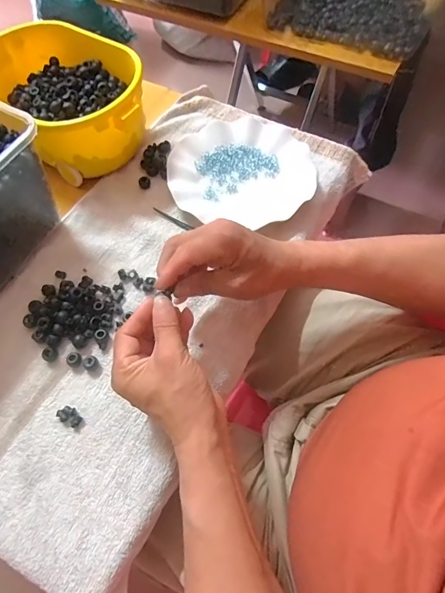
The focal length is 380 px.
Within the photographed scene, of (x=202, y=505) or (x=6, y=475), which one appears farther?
(x=6, y=475)

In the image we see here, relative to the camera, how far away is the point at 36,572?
1.028ft

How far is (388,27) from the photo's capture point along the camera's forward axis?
2.203ft

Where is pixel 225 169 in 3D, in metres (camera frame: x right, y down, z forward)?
(0.003, -0.170, 0.518)

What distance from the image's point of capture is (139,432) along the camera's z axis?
36.8 cm

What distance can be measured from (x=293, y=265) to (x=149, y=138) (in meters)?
0.323

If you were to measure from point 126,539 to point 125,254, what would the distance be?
0.301 metres

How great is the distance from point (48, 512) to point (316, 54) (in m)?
0.765

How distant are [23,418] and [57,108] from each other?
1.231 feet

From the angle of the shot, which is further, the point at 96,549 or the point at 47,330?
the point at 47,330

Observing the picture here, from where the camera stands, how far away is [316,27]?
67.6 centimetres

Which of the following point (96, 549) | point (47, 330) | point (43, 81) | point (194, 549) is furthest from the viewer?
point (43, 81)

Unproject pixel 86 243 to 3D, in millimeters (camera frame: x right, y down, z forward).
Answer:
(-170, -66, 472)

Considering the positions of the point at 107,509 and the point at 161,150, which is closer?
the point at 107,509

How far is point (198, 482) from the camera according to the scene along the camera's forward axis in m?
0.283

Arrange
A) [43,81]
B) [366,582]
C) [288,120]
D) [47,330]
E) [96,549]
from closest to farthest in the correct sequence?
[366,582] → [96,549] → [47,330] → [43,81] → [288,120]

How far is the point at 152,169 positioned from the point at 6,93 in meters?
0.233

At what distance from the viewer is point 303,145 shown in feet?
1.697

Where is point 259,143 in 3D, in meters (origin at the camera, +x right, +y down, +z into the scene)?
(0.048, -0.206, 0.527)

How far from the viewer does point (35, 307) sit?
421mm

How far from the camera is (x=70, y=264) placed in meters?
0.454

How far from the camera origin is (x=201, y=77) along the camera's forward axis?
5.171 feet

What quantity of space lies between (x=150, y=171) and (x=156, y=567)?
47.0cm
